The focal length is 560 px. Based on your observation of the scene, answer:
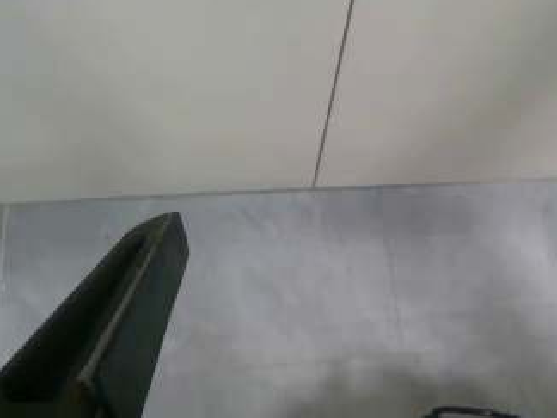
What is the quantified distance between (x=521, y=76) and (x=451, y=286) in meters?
0.369

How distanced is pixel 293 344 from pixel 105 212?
33.2cm

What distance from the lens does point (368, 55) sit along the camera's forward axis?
1.721 feet

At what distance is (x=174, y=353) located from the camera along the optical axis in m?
0.786

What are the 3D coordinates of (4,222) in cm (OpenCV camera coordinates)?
(-36.7, 2.0, 80.9)

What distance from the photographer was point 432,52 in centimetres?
52.5

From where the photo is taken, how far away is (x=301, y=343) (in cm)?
79.7

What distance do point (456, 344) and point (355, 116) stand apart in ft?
1.327

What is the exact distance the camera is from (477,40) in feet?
1.686

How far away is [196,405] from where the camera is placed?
2.510 feet

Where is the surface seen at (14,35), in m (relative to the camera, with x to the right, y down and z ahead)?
(-0.204, -0.135, 0.477)

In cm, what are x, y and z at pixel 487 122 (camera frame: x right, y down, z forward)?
(25.2, -10.5, 64.9)

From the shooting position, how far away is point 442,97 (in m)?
0.594

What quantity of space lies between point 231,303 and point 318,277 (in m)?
0.133

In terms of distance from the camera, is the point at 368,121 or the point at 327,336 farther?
the point at 327,336

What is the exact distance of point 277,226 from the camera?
2.775 feet

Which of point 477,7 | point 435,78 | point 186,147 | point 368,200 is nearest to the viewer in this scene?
point 477,7

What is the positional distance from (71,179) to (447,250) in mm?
538

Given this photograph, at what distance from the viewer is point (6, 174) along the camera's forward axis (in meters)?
0.668

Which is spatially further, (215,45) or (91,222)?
(91,222)

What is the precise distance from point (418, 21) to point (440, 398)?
0.536 meters

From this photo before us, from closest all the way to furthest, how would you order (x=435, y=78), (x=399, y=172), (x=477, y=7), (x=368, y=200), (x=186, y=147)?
1. (x=477, y=7)
2. (x=435, y=78)
3. (x=186, y=147)
4. (x=399, y=172)
5. (x=368, y=200)

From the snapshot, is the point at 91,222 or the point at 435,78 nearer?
the point at 435,78
